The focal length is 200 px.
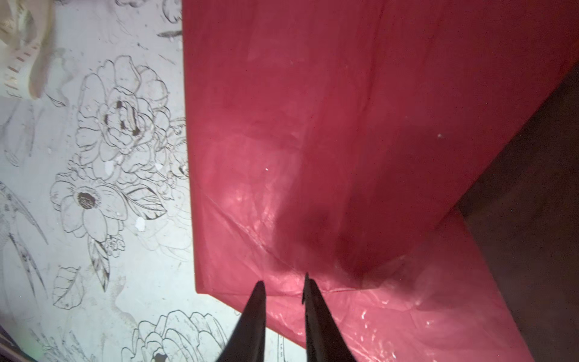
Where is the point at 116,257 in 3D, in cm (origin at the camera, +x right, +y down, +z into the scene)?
(-15.3, 7.0, 18.6)

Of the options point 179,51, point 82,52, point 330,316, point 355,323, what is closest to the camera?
point 330,316

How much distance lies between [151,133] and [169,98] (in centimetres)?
3.2

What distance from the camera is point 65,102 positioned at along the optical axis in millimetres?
193

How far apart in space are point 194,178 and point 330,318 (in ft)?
0.43

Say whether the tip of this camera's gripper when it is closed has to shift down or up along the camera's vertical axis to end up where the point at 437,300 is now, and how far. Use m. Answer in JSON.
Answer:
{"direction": "down", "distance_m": 0.018}

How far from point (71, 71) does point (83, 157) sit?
7.6 cm

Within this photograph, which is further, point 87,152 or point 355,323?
point 87,152

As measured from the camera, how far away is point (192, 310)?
16.8 centimetres

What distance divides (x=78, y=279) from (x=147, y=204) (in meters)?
0.12

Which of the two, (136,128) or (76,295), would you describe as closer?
(136,128)

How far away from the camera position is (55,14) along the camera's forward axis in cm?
19.1

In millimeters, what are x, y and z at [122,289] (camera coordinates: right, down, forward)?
(-148, 97, 186)

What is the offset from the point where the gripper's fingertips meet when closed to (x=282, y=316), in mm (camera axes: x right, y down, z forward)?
(0, 44, 52)

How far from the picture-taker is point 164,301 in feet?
0.57

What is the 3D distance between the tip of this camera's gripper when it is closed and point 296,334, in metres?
0.07

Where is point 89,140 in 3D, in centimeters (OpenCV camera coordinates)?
(-18.0, -3.1, 18.8)

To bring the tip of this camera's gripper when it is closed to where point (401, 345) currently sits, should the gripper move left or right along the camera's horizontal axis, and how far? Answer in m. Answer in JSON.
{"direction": "right", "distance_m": 0.074}

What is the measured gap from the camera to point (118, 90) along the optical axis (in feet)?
0.58

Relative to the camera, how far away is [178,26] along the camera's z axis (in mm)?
158

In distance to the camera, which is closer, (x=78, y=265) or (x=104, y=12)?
(x=104, y=12)

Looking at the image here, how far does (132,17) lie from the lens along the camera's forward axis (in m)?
0.17

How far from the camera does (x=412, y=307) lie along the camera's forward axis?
123mm

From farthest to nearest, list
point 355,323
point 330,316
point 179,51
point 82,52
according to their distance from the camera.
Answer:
1. point 82,52
2. point 179,51
3. point 355,323
4. point 330,316

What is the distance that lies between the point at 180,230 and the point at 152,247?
3.4 cm

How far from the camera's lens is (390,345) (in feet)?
0.42
